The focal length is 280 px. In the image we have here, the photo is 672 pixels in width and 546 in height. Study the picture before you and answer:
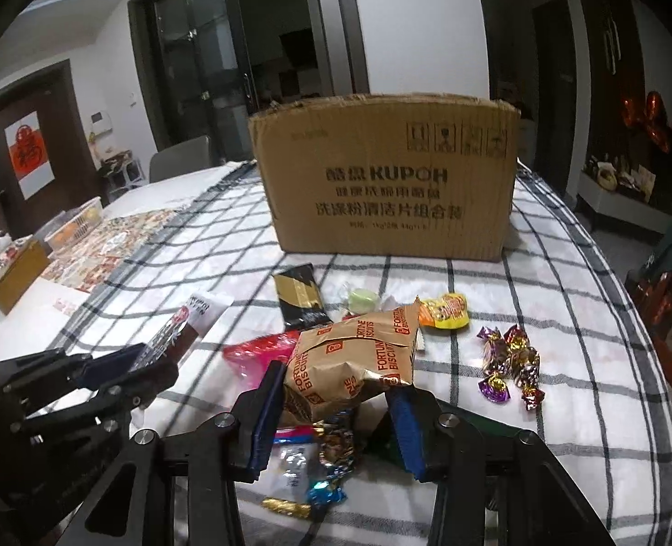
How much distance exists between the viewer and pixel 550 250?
10.05 inches

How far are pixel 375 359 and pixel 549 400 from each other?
14.5 cm

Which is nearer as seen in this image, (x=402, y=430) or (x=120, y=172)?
(x=402, y=430)

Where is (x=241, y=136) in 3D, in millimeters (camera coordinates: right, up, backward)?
(-615, 905, -1627)

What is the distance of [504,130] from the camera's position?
0.170 metres

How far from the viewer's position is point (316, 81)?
10.182 ft

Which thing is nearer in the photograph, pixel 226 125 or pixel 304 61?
pixel 226 125

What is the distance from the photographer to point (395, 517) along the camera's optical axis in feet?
0.337

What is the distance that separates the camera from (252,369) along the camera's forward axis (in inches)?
6.80

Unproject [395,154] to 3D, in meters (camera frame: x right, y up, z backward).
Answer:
(0.048, 0.096, -0.209)

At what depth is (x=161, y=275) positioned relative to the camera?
0.324 metres

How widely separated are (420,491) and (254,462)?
0.358 feet

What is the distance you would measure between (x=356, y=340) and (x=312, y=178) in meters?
0.177

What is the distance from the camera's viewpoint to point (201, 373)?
19.5 cm

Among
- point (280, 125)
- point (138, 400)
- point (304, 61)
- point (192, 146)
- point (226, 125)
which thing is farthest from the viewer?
point (304, 61)

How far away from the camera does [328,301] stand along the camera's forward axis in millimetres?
242

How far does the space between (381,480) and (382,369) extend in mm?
85

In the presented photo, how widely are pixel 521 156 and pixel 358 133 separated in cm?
358.7

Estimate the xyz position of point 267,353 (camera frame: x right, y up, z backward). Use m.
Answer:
(-0.045, -0.052, -0.175)

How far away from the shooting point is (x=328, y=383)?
0.319 ft

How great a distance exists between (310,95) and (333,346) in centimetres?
395.8

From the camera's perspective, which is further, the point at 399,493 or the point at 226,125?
the point at 226,125

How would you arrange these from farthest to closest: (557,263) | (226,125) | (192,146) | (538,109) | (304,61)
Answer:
(304,61) > (538,109) > (226,125) > (192,146) > (557,263)
